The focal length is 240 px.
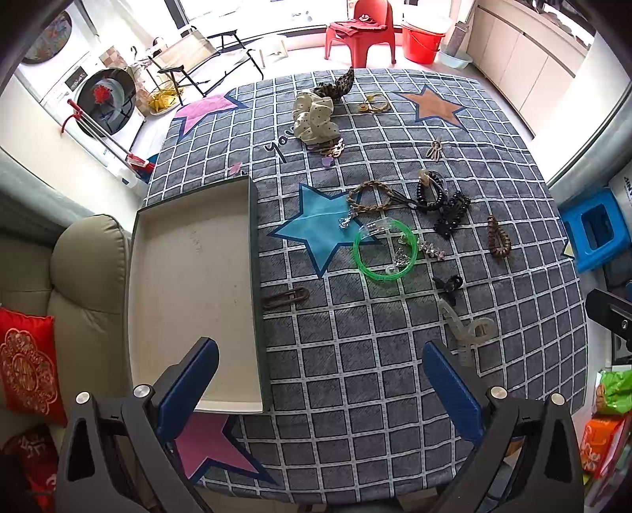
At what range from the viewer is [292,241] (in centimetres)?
30.6

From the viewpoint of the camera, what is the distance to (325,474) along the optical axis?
0.732 ft

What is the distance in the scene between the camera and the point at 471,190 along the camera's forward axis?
304 millimetres

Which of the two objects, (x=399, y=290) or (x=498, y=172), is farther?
(x=498, y=172)

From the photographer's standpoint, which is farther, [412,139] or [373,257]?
[412,139]

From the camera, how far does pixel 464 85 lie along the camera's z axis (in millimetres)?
378

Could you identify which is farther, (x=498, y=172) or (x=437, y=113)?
(x=437, y=113)

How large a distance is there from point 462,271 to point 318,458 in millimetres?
297

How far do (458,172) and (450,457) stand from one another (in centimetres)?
41.3

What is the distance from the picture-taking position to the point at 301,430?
24.4cm

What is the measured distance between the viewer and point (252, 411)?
22.3 cm

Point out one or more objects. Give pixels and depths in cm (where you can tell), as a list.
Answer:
- brown hair pin (285, 298): 28.7 cm
- brown coil tie (499, 237)
- small bronze clip (435, 150): 32.6 cm
- cream dotted scrunchie (314, 117): 31.0 cm
- grey checked tablecloth (356, 375): 25.7 cm
- green bangle (384, 253)

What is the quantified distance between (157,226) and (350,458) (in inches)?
17.19

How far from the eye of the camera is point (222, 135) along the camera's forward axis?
0.380 m

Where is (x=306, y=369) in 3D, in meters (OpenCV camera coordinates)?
(-0.014, 0.115, 0.264)

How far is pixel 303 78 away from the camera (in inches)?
16.23

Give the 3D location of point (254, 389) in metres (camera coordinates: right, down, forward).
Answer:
(-0.078, 0.144, 0.262)

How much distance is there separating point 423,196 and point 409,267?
0.362 feet
